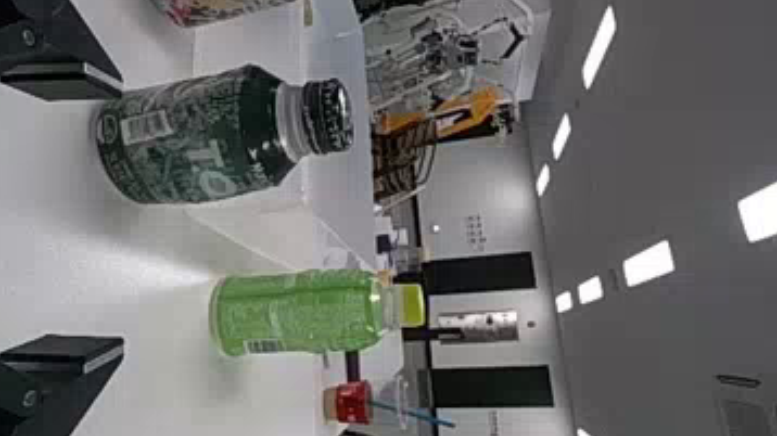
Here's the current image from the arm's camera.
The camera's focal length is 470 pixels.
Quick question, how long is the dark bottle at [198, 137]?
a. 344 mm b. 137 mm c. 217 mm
b
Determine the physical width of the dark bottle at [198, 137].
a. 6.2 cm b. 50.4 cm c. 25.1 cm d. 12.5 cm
a
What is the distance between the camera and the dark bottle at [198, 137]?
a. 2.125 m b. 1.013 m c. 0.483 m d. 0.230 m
d
